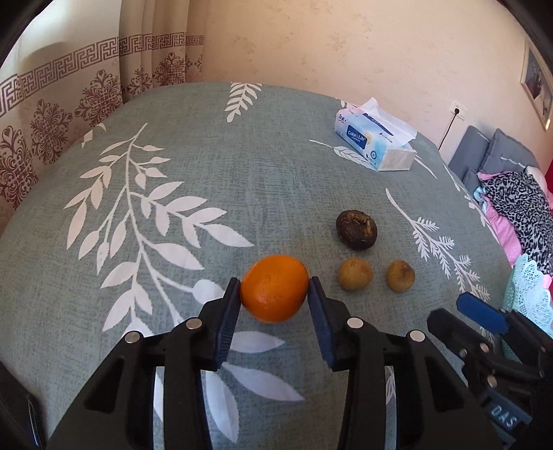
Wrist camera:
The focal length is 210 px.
If depth is the z coordinate along the optical axis, pointing away from the lens, is the depth of the dark brown wrinkled fruit at [356, 228] higher than that of the orange at [273, 288]?
yes
Pushing the orange at [273, 288] away from the dark brown wrinkled fruit at [356, 228]: left or right, camera view?
left
If the dark brown wrinkled fruit at [356, 228] were pushed sideways until it fit snugly against the orange at [273, 288], which way would it travel in the photo, left or right?
left
Is the claim 'the orange at [273, 288] is nearer the camera than the dark brown wrinkled fruit at [356, 228]' true?
yes
Standing equally far from each, which of the small tan fruit at [354, 272] or the tissue box at [369, 138] would call for the longer focal length to fill the shot?
the small tan fruit
